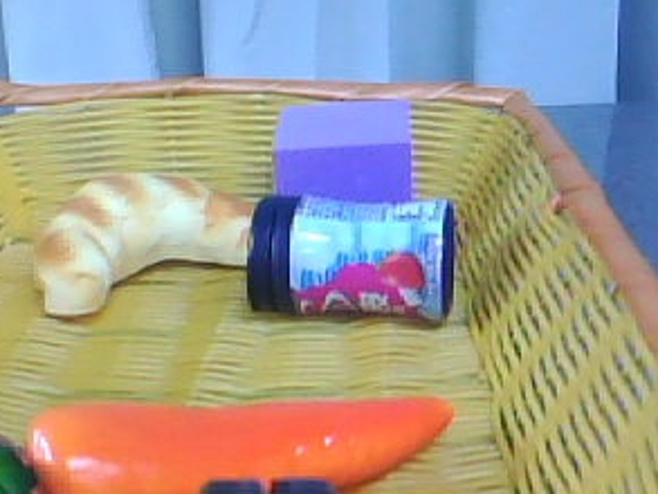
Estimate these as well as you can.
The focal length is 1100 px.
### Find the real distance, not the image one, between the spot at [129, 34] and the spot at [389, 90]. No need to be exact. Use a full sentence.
The actual distance between the spot at [129, 34] and the spot at [389, 90] is close to 9 inches.

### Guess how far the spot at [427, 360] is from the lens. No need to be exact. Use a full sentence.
The range from the camera to the spot at [427, 360] is 16 inches.

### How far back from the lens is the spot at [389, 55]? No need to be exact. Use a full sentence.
The distance from the camera to the spot at [389, 55] is 29 inches.

